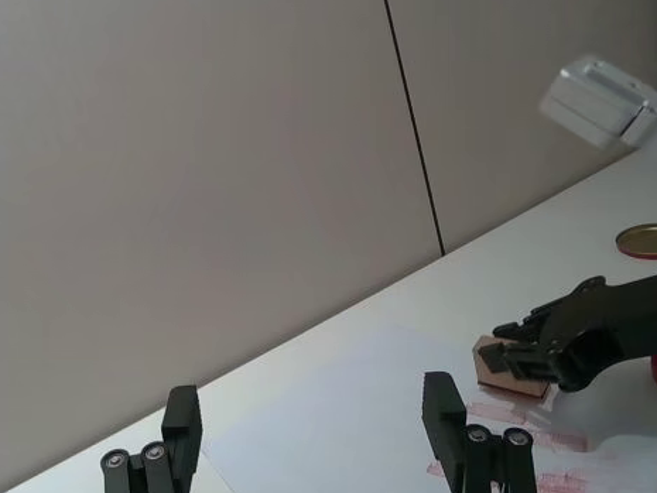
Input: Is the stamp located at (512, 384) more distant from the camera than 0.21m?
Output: yes
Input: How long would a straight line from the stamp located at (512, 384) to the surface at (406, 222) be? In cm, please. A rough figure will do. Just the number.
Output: 24
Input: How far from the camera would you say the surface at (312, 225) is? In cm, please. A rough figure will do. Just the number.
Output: 55
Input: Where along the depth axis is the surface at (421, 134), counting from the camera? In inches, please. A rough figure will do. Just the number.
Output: 23
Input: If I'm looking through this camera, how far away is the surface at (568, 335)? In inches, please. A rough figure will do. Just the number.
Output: 13
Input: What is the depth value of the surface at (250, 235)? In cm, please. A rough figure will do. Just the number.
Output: 51
